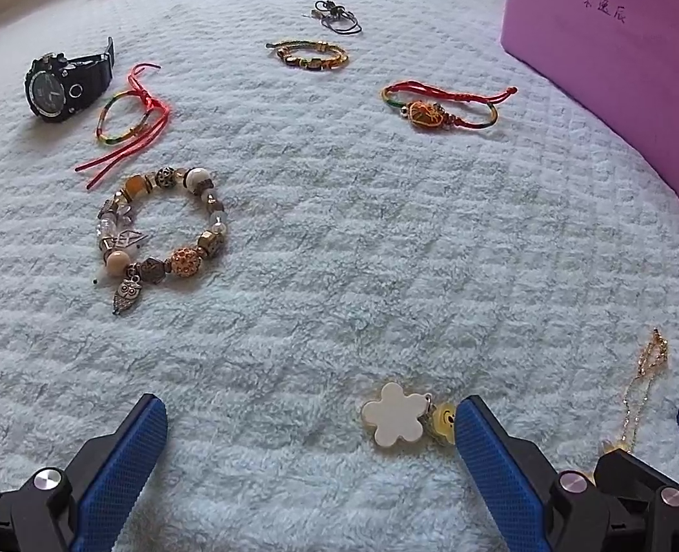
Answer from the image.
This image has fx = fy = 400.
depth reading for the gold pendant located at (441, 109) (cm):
21.9
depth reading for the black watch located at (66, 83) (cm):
20.3
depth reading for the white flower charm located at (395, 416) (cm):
11.4
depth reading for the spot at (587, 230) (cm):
17.5
